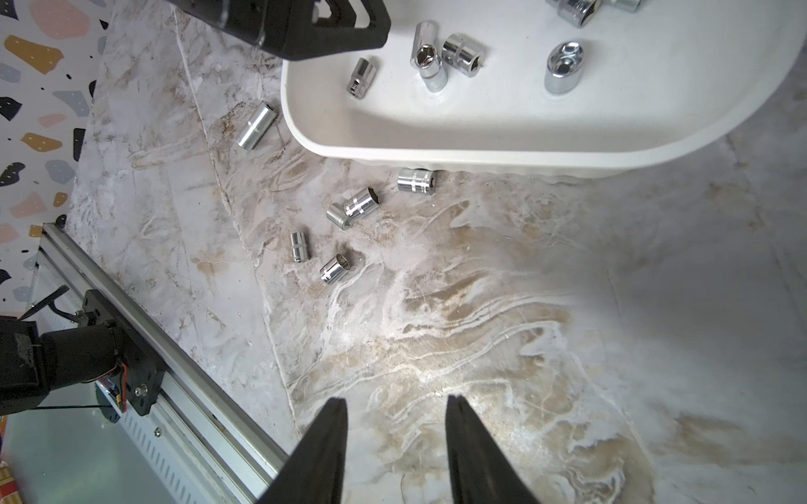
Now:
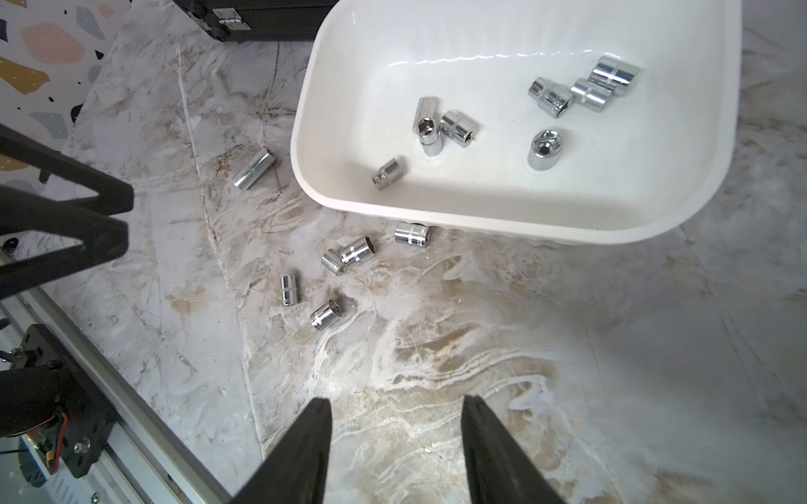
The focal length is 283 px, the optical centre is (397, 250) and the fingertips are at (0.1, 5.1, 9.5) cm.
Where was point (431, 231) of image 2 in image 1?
[436, 176]
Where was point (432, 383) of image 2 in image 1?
[441, 331]
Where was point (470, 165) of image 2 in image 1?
[478, 97]
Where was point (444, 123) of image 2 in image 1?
[447, 50]
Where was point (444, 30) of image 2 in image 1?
out of view
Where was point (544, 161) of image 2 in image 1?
[564, 81]
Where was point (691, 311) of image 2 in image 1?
[734, 245]
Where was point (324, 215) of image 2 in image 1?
[327, 168]
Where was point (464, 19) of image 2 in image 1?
out of view
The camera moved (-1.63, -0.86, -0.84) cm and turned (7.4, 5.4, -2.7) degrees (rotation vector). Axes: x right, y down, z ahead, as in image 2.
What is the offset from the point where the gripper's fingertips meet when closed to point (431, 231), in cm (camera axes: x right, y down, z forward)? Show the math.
Same point in image 1: (436, 176)
Lens distortion: small
Without the rotation = (436, 176) rotated by (-7.4, -5.4, 2.7) degrees = (411, 216)
Disparity in x = 411 − 431 = -20 px
Pixels from centre = 411 − 397 = 14 px
Depth = (focal length × move right − pixels from centre × move ahead) ÷ disparity = (283 × (-1.63) − 14 × (-0.84)) ÷ (-20) = (-461.29 − (-11.76)) ÷ (-20) = -449.53 ÷ (-20) = 22.5 cm
Right of the camera = (x − centre x) × depth ÷ focal length = (431 − 397) × 22.5 ÷ 283 = 2.7 cm
Down from the camera = (y − centre y) × depth ÷ focal length = (231 − 250) × 22.5 ÷ 283 = -1.5 cm
Offset = (right, down, depth) − fingertips = (2.7, -1.5, 22.5) − (0.1, 5.1, 9.5) = (2.6, -6.6, 13.0) cm
Is that point where the fingertips would close? no
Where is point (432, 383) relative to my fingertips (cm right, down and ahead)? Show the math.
Same point in image 1: (441, 331)
Lens distortion: small
Without the rotation = (441, 331) rotated by (-7.4, -5.4, 2.7) degrees = (411, 373)
Disparity in x = 411 − 432 = -21 px
Pixels from centre = 411 − 397 = 14 px
Depth = (focal length × move right − pixels from centre × move ahead) ÷ disparity = (283 × (-1.63) − 14 × (-0.84)) ÷ (-21) = (-461.29 − (-11.76)) ÷ (-21) = -449.53 ÷ (-21) = 21.4 cm
Right of the camera ≈ 2.6 cm
Down from the camera ≈ 9.4 cm
Offset = (right, down, depth) − fingertips = (2.6, 9.4, 21.4) − (0.1, 5.1, 9.5) = (2.5, 4.3, 11.9) cm
Is that point where the fingertips would close? no
